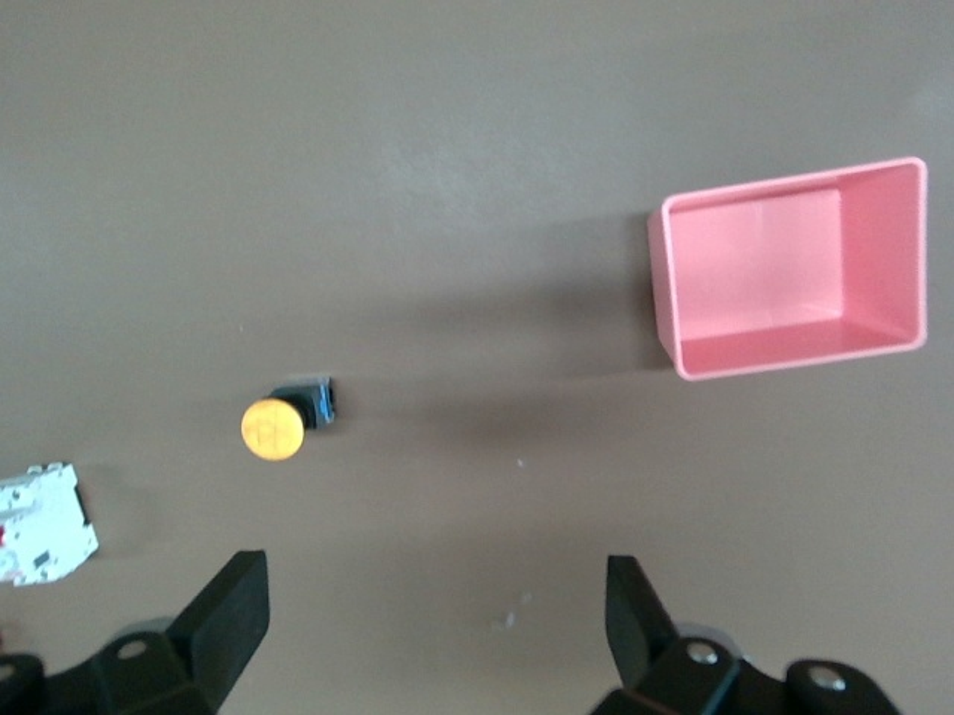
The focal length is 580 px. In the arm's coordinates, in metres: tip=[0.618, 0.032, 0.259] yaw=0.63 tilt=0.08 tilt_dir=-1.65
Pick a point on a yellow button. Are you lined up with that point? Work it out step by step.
Yellow button: at (273, 425)
Going straight down, the gripper lands at: (482, 377)
Error right in the picture ≈ -0.125 m
Error up in the picture ≈ -0.014 m
Picture right, in the arm's axes = (cos(yaw), sin(yaw)) = (cos(0.63), sin(0.63)) = (0.808, 0.589)
Picture up, in the arm's axes = (-sin(yaw), cos(yaw)) = (-0.589, 0.808)
Move = error right × picture right + error up × picture up = -0.125 × (0.808, 0.589) + (-0.014) × (-0.589, 0.808) = (-0.093, -0.085) m
Target = tip + move = (0.618, 0.032) + (-0.093, -0.085) = (0.525, -0.053) m
Distance to move = √((-0.093)² + (-0.085)²) = 0.126 m
Lined up (within 0.02 m)? 0.126 ≥ 0.02, so no
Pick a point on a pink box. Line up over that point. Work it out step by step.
Pink box: at (793, 271)
Going straight down, the gripper lands at: (482, 377)
Error right in the picture ≈ 0.216 m
Error up in the picture ≈ 0.075 m
Picture right, in the arm's axes = (cos(yaw), sin(yaw)) = (cos(0.63), sin(0.63)) = (0.808, 0.589)
Picture up, in the arm's axes = (-sin(yaw), cos(yaw)) = (-0.589, 0.808)
Move = error right × picture right + error up × picture up = 0.216 × (0.808, 0.589) + 0.075 × (-0.589, 0.808) = (0.130, 0.188) m
Target = tip + move = (0.618, 0.032) + (0.130, 0.188) = (0.748, 0.220) m
Distance to move = √(0.130² + 0.188²) = 0.229 m
Lined up before the move (within 0.02 m)? 0.229 ≥ 0.02, so no
